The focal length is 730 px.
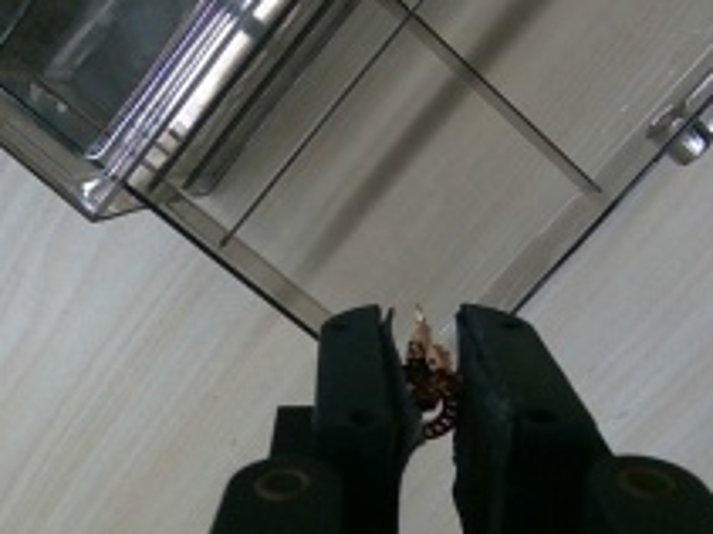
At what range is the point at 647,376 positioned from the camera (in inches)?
10.62

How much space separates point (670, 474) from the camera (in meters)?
0.07

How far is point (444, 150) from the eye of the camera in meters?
0.26

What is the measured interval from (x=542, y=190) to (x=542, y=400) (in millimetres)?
191

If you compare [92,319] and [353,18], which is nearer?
[353,18]

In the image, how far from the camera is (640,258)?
26.3cm

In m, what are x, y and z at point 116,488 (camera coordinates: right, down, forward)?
(-0.096, 0.089, 0.288)

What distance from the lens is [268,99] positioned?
0.850 ft

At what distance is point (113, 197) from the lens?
0.559 feet

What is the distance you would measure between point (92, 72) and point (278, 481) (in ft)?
0.41

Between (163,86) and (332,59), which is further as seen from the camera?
(332,59)

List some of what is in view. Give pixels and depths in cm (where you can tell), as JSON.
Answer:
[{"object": "clear smoky plastic compartment box", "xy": [353, 126]}, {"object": "small reddish-brown coiled trinket", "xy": [430, 376], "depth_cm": 11.0}]

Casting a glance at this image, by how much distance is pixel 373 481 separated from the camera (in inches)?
3.05

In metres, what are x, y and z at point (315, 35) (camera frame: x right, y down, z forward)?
(-0.014, -0.079, 0.256)

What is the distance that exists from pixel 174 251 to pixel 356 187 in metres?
0.07

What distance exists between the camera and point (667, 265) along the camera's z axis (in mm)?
263

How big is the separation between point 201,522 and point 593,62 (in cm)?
22.7
